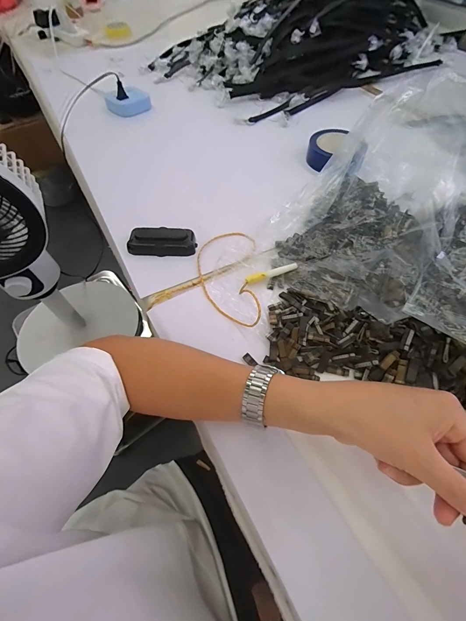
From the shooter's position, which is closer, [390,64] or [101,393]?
[101,393]

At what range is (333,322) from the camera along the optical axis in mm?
399

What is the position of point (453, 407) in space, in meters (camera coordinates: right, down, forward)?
(0.178, 0.078, 0.238)

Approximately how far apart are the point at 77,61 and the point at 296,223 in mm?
957

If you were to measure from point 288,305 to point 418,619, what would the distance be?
0.333 m

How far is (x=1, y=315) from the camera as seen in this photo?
1268mm

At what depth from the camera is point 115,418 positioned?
0.285 meters

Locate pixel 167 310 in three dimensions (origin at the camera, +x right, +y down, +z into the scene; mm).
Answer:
(-93, 0, 421)

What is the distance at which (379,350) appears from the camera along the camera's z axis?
0.364 m

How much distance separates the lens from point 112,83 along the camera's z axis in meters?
0.698

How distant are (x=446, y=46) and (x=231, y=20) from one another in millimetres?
696

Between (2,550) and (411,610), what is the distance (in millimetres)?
334

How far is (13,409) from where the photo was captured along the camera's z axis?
0.213 m

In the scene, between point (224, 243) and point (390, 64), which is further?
point (390, 64)

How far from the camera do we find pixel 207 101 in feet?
2.590

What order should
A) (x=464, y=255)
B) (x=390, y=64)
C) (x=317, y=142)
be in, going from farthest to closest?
(x=390, y=64), (x=317, y=142), (x=464, y=255)

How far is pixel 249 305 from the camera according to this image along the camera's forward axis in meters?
0.428

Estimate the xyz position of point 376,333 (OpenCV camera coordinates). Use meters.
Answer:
(0.182, 0.029, 0.373)

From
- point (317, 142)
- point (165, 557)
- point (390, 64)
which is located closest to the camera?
point (165, 557)

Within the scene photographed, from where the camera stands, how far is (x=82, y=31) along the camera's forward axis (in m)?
1.036

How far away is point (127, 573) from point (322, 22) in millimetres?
1201

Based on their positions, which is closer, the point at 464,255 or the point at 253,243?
the point at 464,255

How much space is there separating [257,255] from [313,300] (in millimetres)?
125
